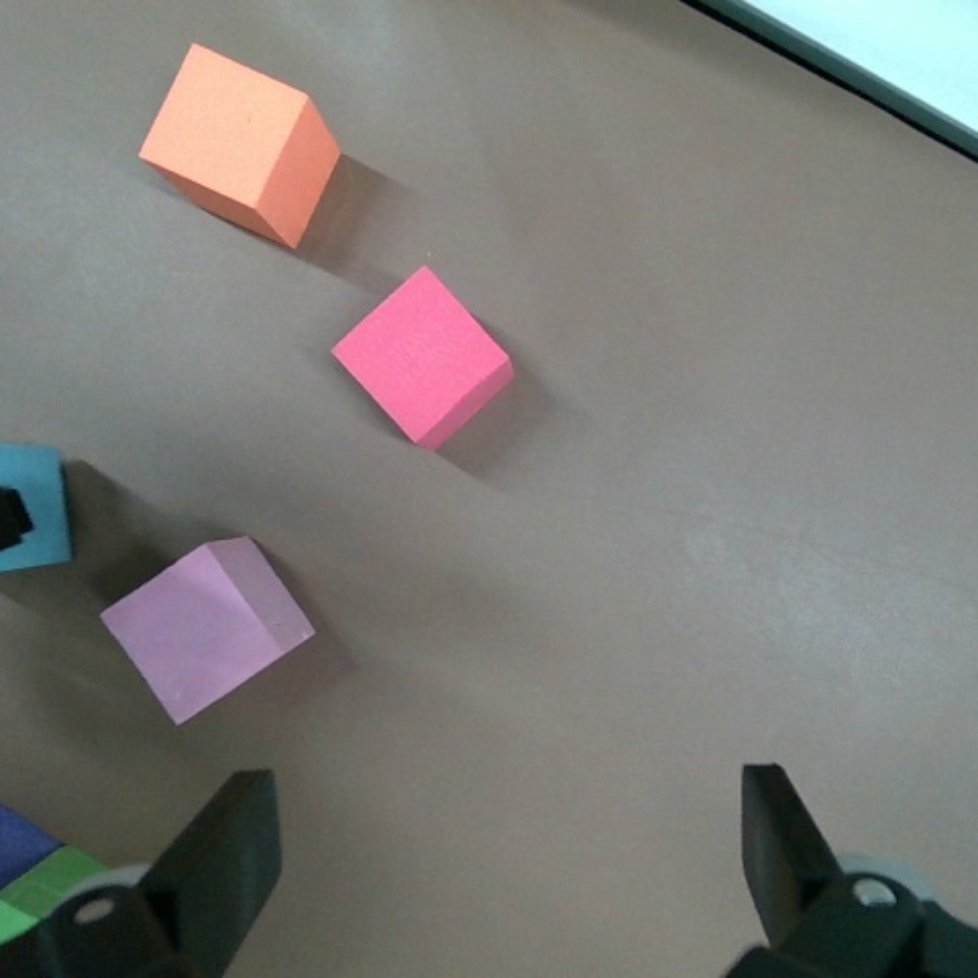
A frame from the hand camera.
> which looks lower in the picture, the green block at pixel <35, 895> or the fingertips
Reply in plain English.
In the picture, the green block at pixel <35, 895> appears lower than the fingertips.
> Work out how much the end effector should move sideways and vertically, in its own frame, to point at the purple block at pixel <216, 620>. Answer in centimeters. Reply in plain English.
The in-plane displacement from the gripper axis to the purple block at pixel <216, 620> amounts to 14.7 cm to the left and 2.2 cm down.
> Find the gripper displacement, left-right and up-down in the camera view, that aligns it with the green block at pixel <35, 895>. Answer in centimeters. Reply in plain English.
Needs 23.9 cm to the left and 15.6 cm down to point at the green block at pixel <35, 895>.
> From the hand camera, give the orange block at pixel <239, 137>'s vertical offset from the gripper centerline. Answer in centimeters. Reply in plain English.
Approximately 20.0 cm up.
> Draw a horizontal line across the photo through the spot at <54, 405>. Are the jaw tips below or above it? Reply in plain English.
The jaw tips appear below the spot at <54, 405> in the photo.
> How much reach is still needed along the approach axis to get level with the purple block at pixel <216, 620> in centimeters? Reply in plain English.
It's 19.8 cm.
